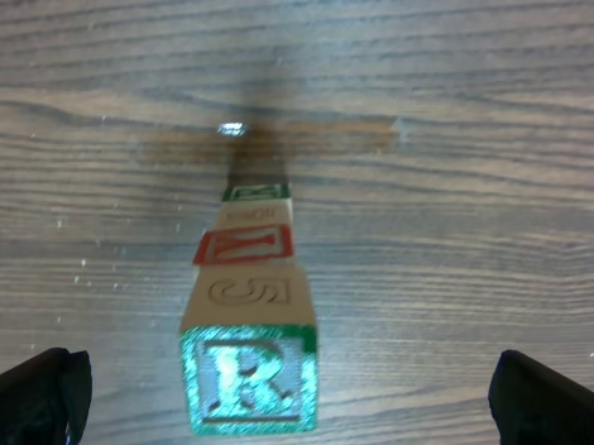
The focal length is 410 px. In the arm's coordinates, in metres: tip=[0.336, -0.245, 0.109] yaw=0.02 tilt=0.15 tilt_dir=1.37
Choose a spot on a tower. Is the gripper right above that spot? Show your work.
Tower: at (247, 304)
Going straight down, the gripper lands at: (271, 374)
Offset right in the image ≈ -0.006 m
Offset up in the image ≈ 0.016 m
Image right, in the arm's axes = (cos(yaw), sin(yaw)) = (cos(0.02), sin(0.02)) = (1.000, 0.020)
Image up, in the arm's axes = (-sin(yaw), cos(yaw)) = (-0.020, 1.000)
Move = offset right * image right + offset up * image up = -0.006 * (1.000, 0.020) + 0.016 * (-0.020, 1.000) = (-0.006, 0.016) m
Target = tip + move = (0.336, -0.245) + (-0.006, 0.016) = (0.330, -0.229) m
Distance to move = sqrt((-0.006)^2 + 0.016^2) = 0.017 m
Lined up (within 0.02 m)? 0.017 < 0.02, so yes
